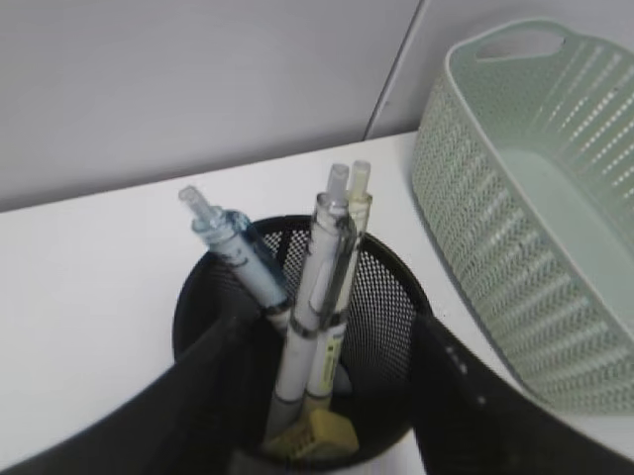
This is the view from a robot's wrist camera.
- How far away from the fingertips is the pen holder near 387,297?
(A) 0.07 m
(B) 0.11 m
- A
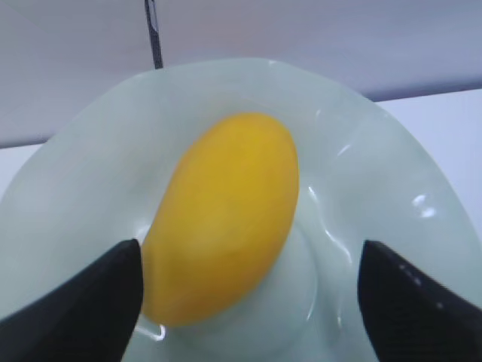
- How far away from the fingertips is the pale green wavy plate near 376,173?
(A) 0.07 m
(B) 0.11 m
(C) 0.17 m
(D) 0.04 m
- B
